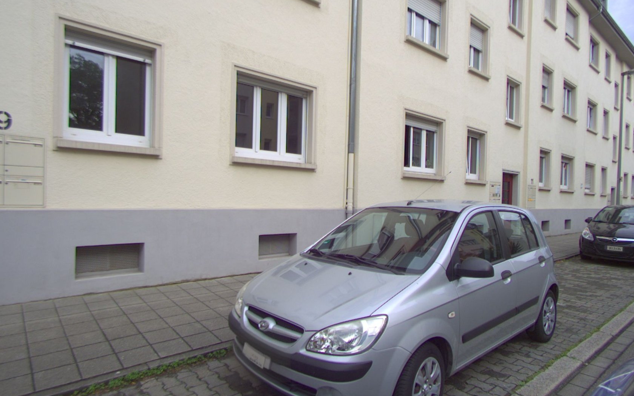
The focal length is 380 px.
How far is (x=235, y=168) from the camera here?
243 inches

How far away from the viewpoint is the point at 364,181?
7.91 meters

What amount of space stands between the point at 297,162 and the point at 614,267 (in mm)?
7804

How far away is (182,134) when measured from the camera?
559 cm

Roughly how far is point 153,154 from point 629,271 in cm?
988

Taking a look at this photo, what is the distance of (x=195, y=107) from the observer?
5.69 m

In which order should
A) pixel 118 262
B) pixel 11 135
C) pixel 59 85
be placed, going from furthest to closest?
pixel 118 262
pixel 59 85
pixel 11 135

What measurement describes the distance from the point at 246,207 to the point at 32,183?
2888mm

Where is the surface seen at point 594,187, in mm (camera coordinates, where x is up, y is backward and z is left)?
(531, -19969, -14541)

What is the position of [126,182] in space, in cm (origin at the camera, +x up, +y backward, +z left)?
(20, -507, 259)

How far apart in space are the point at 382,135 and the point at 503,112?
596 cm

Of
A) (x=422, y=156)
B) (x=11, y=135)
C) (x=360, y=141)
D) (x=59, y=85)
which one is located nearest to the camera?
(x=11, y=135)

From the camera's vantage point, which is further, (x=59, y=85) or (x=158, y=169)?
(x=158, y=169)

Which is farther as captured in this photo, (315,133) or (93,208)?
(315,133)

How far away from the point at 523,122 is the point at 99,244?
44.7 ft

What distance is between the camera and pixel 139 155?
520 centimetres

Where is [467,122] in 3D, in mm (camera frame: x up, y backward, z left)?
(2037, -10604, -4216)

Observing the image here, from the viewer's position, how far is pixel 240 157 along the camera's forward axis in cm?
613

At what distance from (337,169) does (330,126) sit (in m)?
0.84

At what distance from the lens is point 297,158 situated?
7240 millimetres

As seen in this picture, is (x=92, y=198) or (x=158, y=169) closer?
(x=92, y=198)

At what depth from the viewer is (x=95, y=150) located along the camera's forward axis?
15.9 ft

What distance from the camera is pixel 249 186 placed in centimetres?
635
